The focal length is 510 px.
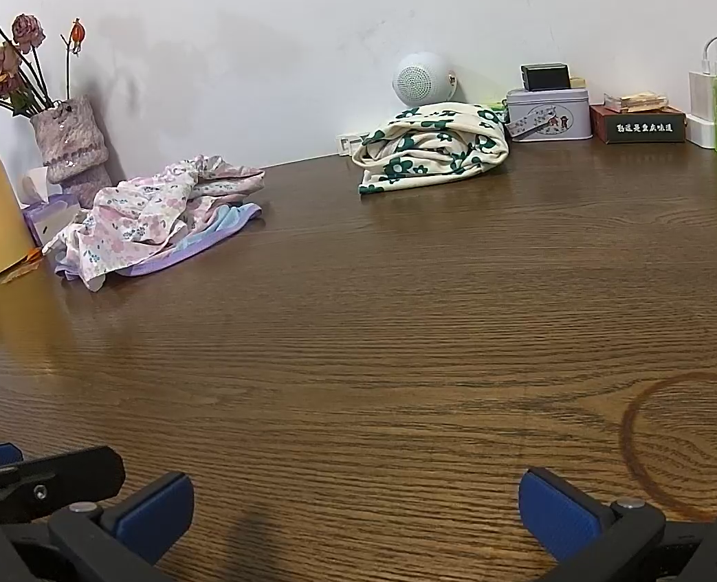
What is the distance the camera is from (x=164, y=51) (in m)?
0.80

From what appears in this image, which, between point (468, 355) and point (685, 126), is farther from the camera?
point (685, 126)

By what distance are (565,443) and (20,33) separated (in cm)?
98.1

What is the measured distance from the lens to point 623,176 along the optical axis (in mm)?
422

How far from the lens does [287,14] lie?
704 millimetres

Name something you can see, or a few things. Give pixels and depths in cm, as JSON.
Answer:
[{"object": "green-flowered garment", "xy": [429, 152], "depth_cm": 49.9}]

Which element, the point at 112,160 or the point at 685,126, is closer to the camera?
the point at 685,126

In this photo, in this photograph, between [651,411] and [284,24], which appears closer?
[651,411]

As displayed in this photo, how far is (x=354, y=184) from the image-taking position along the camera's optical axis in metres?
0.57

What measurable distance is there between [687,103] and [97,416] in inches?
28.81

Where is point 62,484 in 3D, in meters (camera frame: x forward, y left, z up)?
(0.140, 0.098, -0.061)

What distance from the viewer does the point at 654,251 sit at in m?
0.28

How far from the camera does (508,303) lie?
261 millimetres

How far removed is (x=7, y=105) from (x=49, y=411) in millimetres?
862

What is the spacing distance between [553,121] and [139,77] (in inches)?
28.35

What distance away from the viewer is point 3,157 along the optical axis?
3.484 feet

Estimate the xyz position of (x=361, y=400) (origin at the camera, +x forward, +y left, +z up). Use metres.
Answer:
(0.216, -0.001, -0.047)

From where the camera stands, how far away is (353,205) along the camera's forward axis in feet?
1.61
